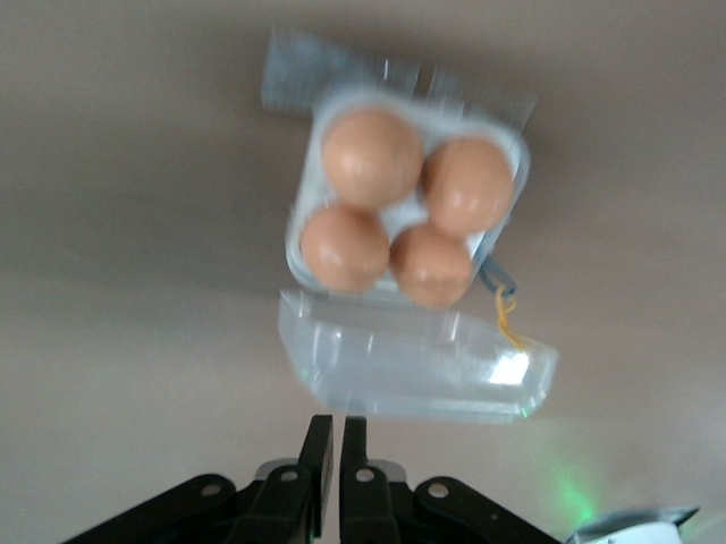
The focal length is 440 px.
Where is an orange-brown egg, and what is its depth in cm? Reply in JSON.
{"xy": [431, 266], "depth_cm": 22.7}
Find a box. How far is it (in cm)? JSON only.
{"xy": [511, 143], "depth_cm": 22.5}
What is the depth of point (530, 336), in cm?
34.9
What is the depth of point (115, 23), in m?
0.179
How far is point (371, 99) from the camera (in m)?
0.206
